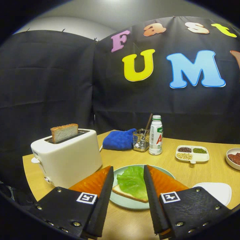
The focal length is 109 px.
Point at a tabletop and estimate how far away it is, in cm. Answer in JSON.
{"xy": [207, 171], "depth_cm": 29.1}
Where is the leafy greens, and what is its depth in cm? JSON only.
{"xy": [132, 182], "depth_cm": 24.0}
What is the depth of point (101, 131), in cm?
117.5
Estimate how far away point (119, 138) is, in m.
0.58
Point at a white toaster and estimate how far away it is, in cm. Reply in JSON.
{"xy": [69, 159], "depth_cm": 23.8}
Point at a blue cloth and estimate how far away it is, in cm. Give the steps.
Location: (119, 139)
Edge pixels: (102, 143), (133, 138)
Span in the image = √((133 - 102)² + (143 - 138)²) = 31 px
Actual span ≈ 16.6 cm
Distance = focal length × actual span / span in the image = 109 × 16.6 / 31 = 58.4 cm
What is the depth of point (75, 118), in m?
1.05
